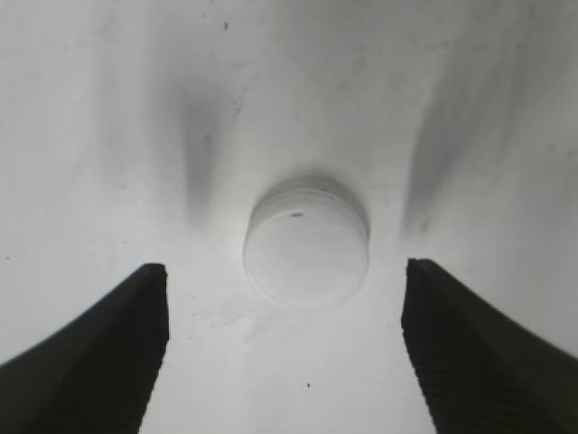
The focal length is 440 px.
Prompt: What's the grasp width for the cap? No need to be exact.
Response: Roughly 39mm

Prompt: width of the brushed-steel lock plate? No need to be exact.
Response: The camera can't see the brushed-steel lock plate from here.

